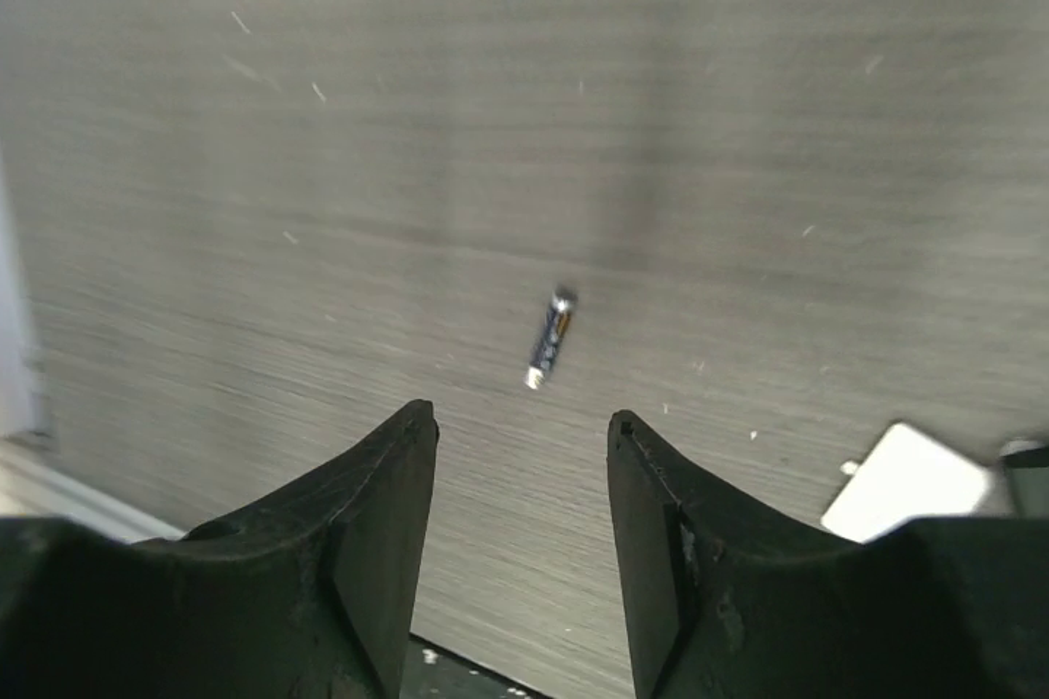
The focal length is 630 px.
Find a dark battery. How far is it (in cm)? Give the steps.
Pixel: (560, 313)
Opposite edges: (533, 387), (567, 290)
Size in pixels = √((567 − 533)² + (387 − 290)²) = 103 px
Actual size ≈ 4.5 cm
Depth = focal length × actual size ÷ size in pixels = 630 × 4.5 ÷ 103 = 27.5 cm
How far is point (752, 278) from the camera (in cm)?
22.5
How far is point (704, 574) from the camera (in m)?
0.066
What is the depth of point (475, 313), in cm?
28.1
